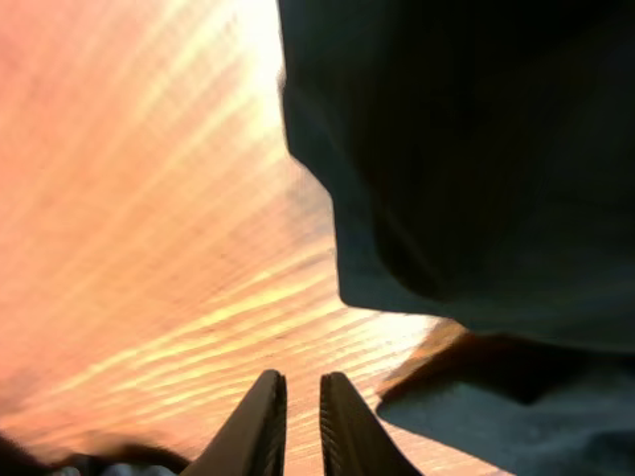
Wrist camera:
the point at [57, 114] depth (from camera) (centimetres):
14.1
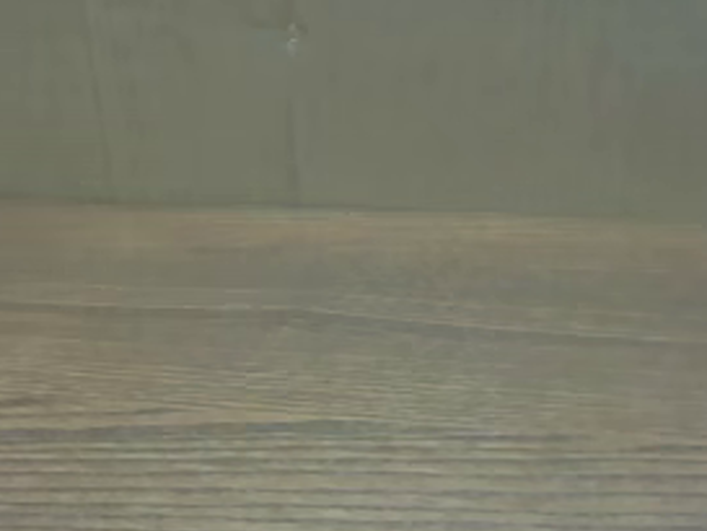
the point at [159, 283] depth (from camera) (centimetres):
54.5
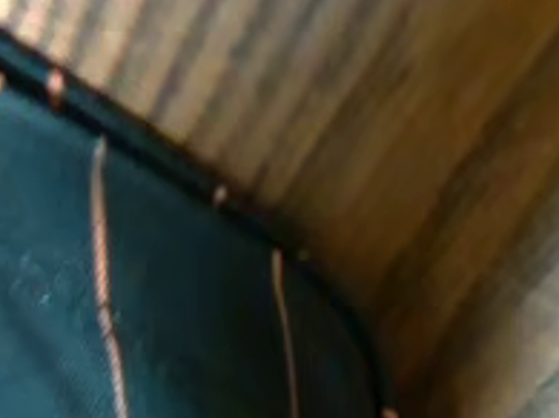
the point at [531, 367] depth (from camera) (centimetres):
7.9
